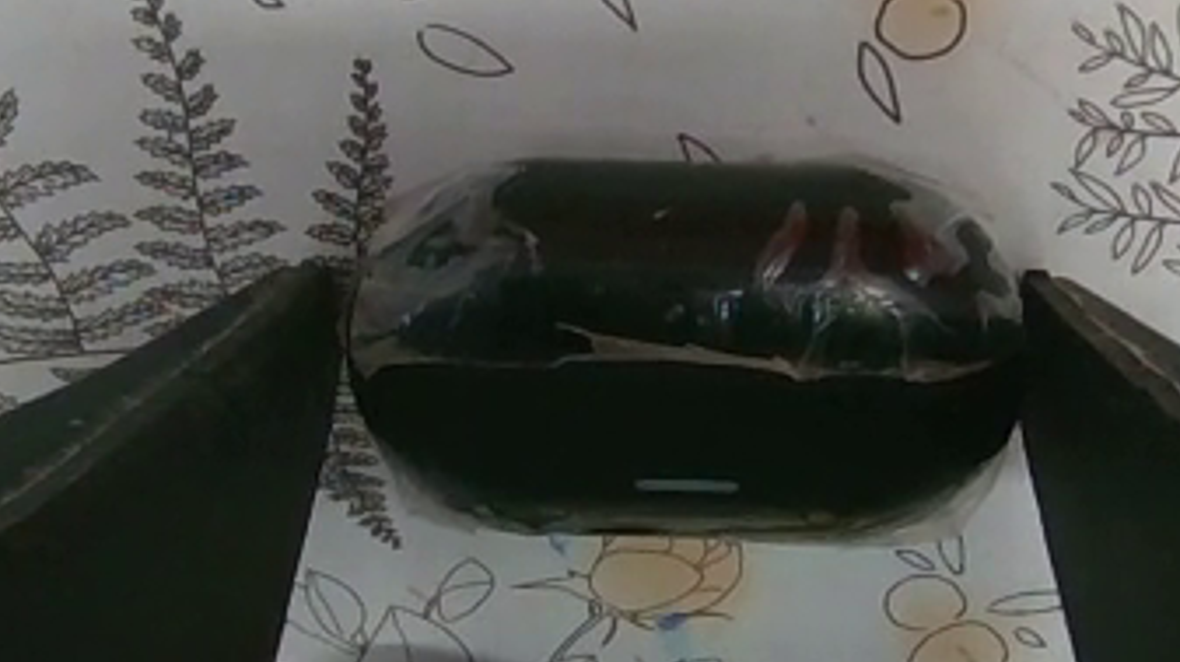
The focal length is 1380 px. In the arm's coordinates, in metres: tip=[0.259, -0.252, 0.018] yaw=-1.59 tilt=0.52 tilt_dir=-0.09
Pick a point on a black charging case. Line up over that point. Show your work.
Black charging case: pixel (593, 341)
Spot straight below the gripper: (674, 308)
Gap right in the image ~ -0.008 m
Gap up in the image ~ 0.008 m, ignoring height (the point only appears below the landing spot because of the viewpoint)
Image right, in the arm's axes = (cos(yaw), sin(yaw)) = (cos(-1.59), sin(-1.59)) = (-0.019, -1.000)
Image up, in the arm's axes = (-sin(yaw), cos(yaw)) = (1.000, -0.019)
Move = gap right * image right + gap up * image up = -0.008 * (-0.019, -1.000) + 0.008 * (1.000, -0.019) = (0.008, 0.008) m
Goal = tip + move = (0.259, -0.252) + (0.008, 0.008) = (0.267, -0.244) m
Length of the move = sqrt(0.008**2 + 0.008**2) = 0.011 m
Lined up before moving (within 0.02 m)? 0.011 < 0.02, so yes
